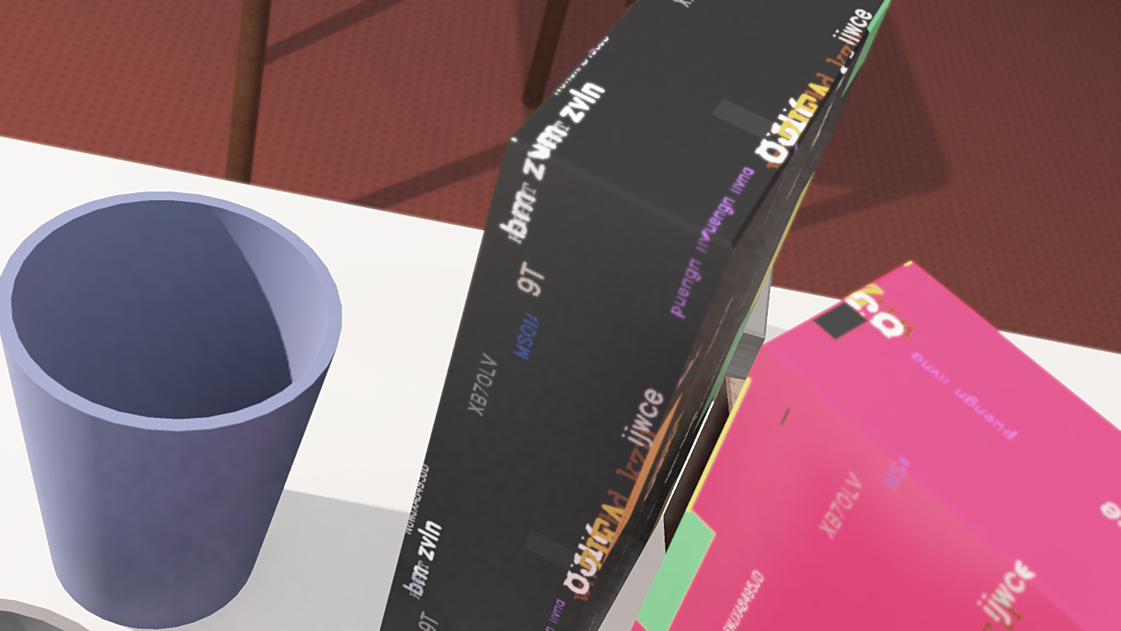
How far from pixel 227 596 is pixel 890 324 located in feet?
0.656

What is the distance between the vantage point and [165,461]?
30.4 cm

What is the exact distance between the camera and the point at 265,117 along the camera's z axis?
1.950 m

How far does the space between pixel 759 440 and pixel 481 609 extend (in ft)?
0.348

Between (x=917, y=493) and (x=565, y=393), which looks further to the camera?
(x=565, y=393)

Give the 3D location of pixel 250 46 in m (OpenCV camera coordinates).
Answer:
(-0.315, -0.273, 1.541)

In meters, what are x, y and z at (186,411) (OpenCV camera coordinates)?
(-0.093, 0.024, 0.379)

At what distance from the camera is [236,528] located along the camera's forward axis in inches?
13.30

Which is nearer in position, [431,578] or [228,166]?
[431,578]

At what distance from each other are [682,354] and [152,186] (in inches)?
10.51

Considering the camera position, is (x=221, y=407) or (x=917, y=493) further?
(x=221, y=407)

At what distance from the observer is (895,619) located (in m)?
0.220

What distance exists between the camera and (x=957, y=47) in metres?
2.481

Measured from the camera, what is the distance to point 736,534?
239 millimetres

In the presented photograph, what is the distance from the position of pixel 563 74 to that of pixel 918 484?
6.555ft

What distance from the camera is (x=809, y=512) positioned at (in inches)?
8.86

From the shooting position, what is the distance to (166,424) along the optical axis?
0.296 meters

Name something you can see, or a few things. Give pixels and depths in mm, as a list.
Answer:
- cup (164, 350): 367 mm
